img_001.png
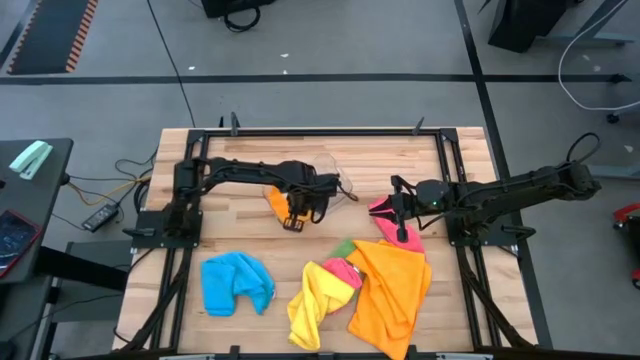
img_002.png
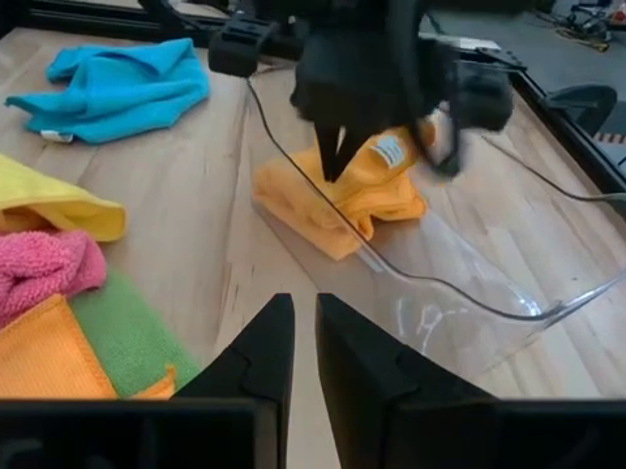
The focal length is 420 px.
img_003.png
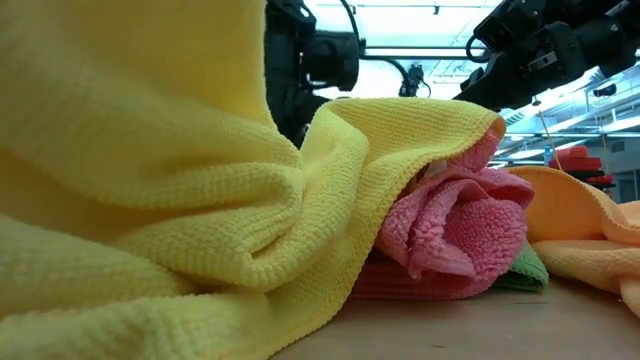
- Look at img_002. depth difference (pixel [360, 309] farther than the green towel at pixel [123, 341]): 0.080m
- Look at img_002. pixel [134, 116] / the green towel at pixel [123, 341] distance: 0.266m
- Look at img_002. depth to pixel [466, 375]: 0.288m
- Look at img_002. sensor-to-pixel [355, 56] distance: 0.208m
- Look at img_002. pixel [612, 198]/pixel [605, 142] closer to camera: pixel [612, 198]
